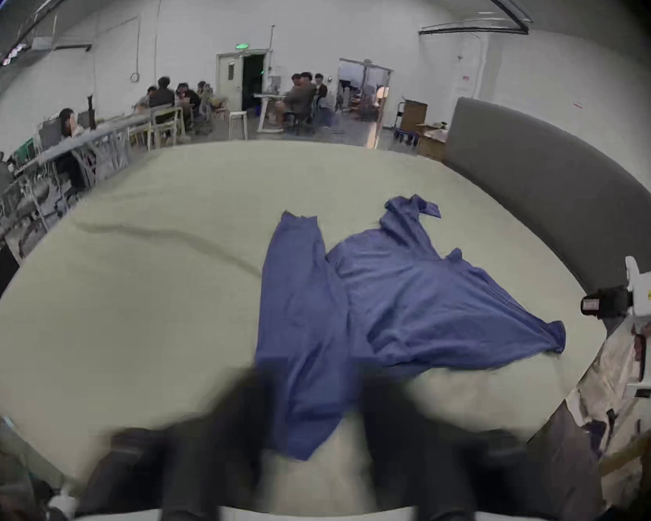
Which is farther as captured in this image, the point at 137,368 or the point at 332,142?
the point at 332,142

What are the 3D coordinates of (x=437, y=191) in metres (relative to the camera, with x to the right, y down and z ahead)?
(0.478, -0.292, 0.844)

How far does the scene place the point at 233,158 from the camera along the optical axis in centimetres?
85.6

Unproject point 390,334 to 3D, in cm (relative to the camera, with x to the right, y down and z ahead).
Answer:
(8.8, 9.9, 28.2)

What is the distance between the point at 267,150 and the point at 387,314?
97.1cm

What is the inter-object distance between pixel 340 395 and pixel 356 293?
6.50 inches

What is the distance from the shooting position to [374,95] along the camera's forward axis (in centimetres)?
568.7

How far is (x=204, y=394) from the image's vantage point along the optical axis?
0.208 m

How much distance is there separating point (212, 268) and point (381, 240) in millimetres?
352

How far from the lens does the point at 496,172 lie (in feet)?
2.997

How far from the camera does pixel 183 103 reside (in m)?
2.775

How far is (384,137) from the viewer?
5.138 m

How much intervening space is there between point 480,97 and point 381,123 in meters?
3.507

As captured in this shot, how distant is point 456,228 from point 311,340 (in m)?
0.572

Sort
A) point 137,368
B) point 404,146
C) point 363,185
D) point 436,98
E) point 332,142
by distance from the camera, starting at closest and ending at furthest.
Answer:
point 137,368, point 363,185, point 332,142, point 404,146, point 436,98

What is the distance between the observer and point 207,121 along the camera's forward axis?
366.9 cm

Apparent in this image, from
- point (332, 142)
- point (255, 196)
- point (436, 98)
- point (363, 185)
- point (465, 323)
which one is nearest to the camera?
point (465, 323)

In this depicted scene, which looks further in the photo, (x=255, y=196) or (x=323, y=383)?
(x=255, y=196)

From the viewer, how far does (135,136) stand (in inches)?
118.50

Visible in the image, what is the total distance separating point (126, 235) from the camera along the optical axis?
0.392 meters

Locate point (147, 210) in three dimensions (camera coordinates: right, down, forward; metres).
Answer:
(-0.491, -0.140, 0.479)

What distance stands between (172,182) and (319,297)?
0.680 meters
